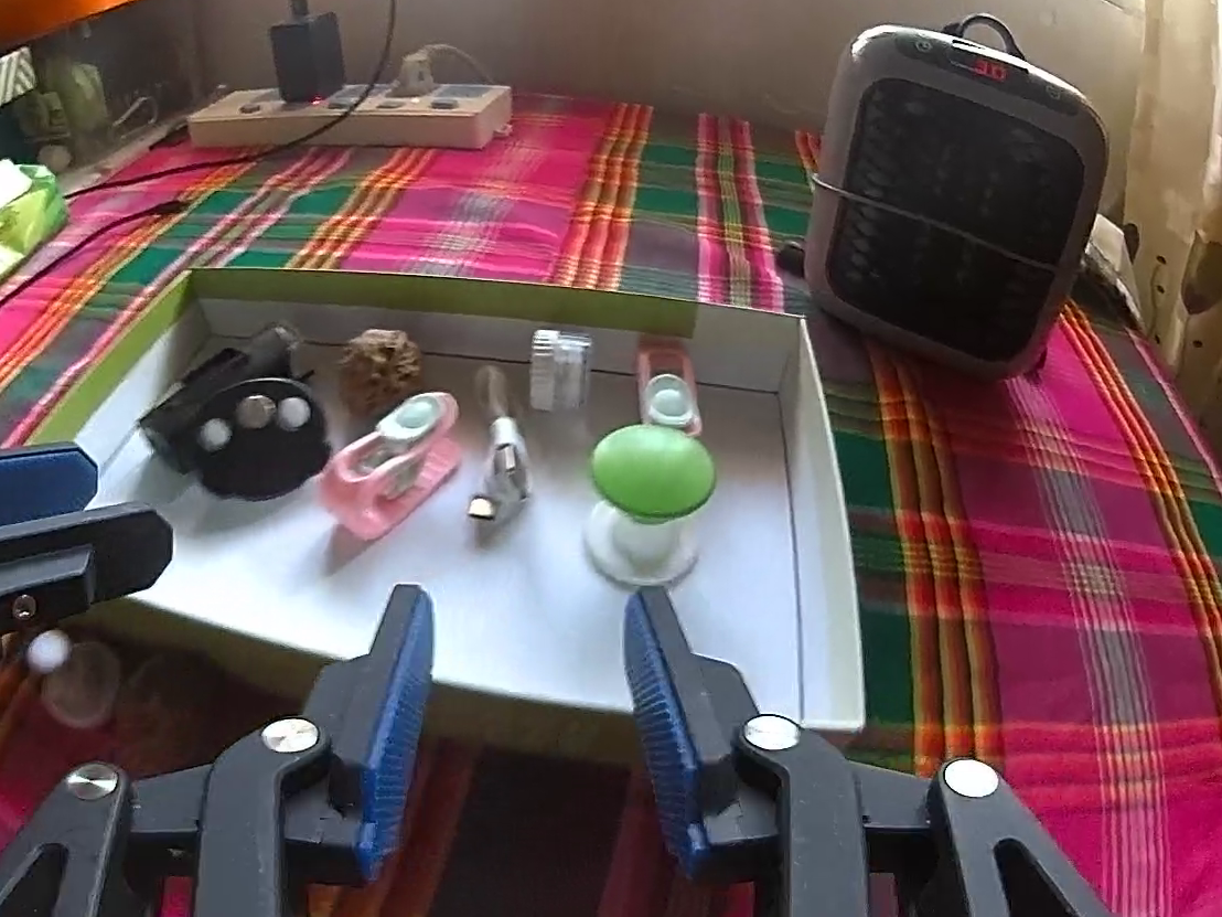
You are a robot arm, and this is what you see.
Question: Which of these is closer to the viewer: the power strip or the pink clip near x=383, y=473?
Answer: the pink clip

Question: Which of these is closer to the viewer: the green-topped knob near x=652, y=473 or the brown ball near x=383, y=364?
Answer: the green-topped knob

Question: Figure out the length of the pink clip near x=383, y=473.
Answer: about 5 cm

